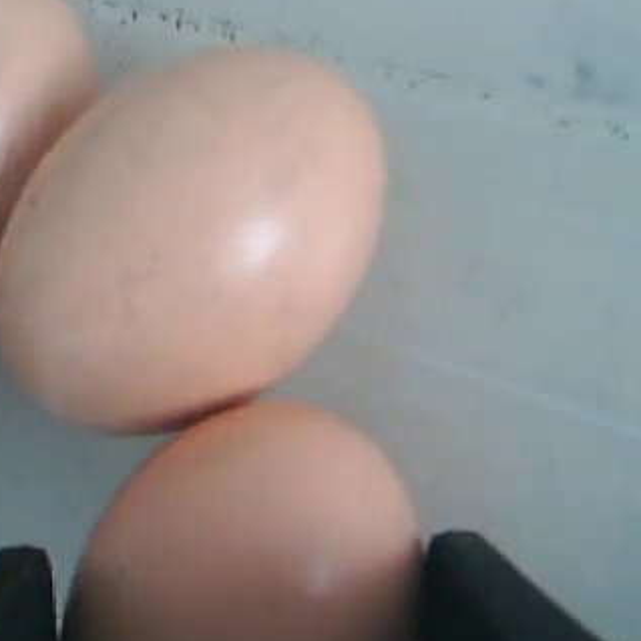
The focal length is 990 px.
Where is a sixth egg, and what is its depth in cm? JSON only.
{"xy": [238, 621], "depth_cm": 10.1}
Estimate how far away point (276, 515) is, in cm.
10.4
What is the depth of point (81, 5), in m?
0.17
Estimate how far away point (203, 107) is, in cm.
11.9
